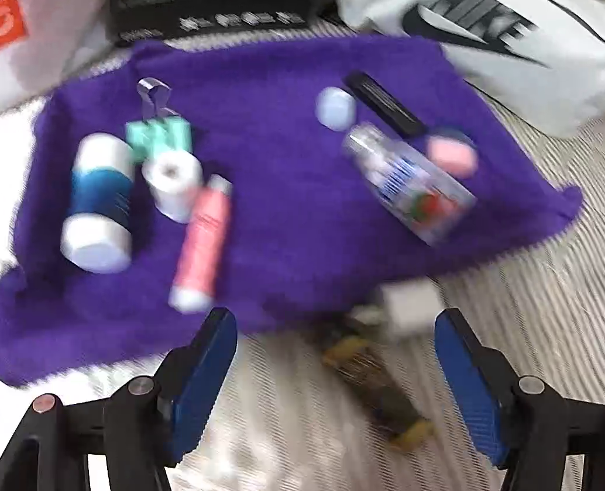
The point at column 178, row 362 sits 8.5 cm from the camera.
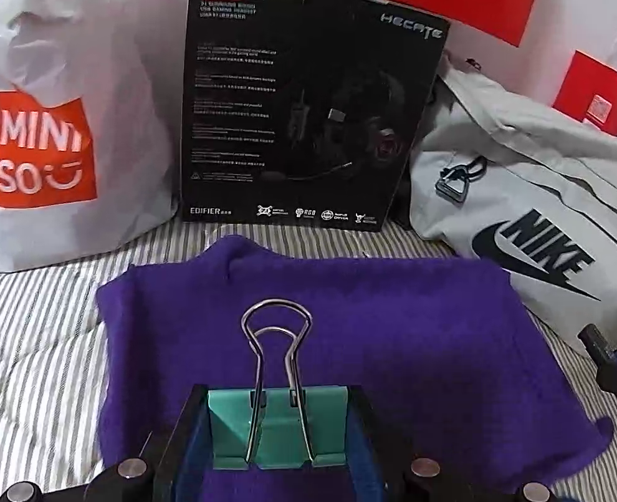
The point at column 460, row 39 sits 36.1 cm from the camera.
